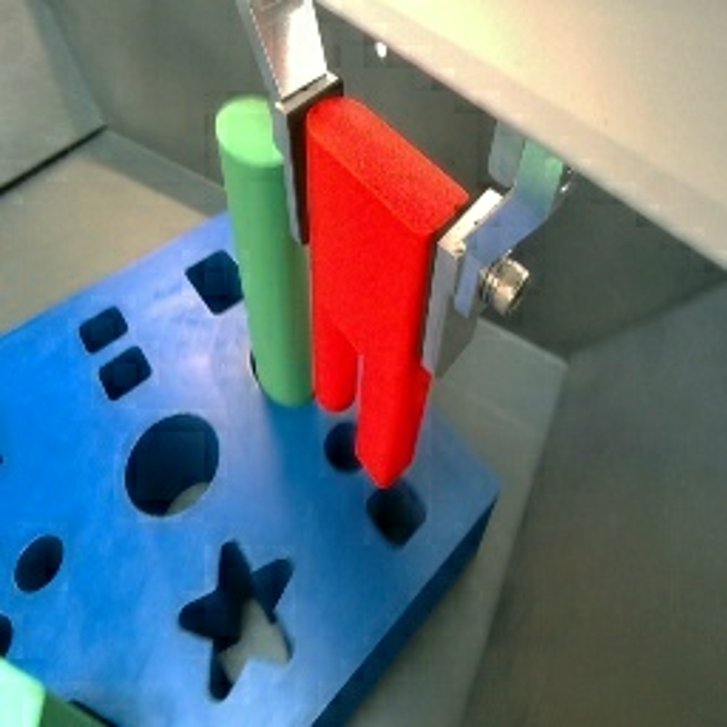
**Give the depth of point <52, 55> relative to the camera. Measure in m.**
0.445 meters

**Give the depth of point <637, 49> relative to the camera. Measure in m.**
0.062 meters

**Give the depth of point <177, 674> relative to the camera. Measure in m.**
0.161 meters

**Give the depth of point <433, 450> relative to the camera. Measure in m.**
0.211 meters

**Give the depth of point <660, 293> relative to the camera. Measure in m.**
0.261 meters

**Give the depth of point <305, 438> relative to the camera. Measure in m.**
0.214 meters

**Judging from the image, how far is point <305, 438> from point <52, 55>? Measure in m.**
0.449 meters

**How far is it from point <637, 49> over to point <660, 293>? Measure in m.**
0.244 meters

